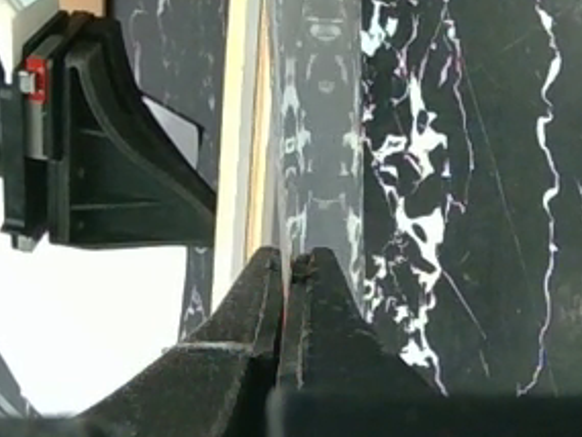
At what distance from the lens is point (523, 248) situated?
0.985 ft

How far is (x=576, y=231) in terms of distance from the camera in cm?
28.1

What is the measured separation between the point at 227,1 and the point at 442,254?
0.184 metres

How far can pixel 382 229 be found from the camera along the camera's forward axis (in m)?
0.362

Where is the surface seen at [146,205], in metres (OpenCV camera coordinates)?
(-0.068, -0.007, 0.423)

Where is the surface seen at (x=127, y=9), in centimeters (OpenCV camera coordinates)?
(-10.1, -13.0, 54.7)

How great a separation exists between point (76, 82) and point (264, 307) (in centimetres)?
28.6

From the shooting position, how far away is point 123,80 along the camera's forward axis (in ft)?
1.353

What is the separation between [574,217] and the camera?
0.281 meters

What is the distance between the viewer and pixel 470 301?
12.75 inches

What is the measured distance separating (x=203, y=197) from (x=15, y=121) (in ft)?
0.313

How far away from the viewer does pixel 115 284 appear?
59.2 centimetres

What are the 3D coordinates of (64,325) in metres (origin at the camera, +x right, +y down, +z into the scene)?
(-0.169, 0.079, 0.681)

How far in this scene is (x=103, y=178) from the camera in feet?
1.358

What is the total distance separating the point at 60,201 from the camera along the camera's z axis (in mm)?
408
